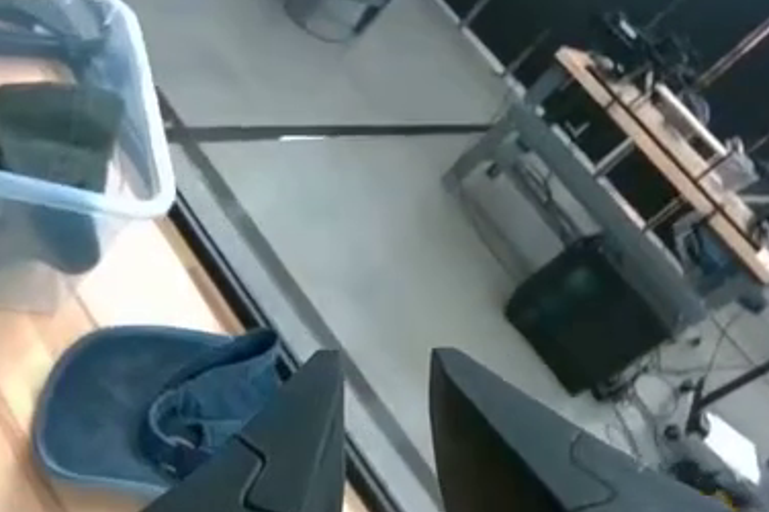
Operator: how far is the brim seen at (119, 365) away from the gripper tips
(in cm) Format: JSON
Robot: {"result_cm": 43}
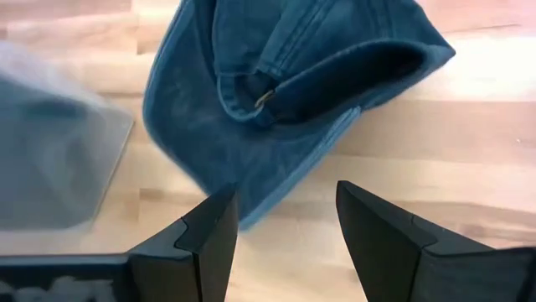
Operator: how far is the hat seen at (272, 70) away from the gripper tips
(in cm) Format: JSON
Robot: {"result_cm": 12}
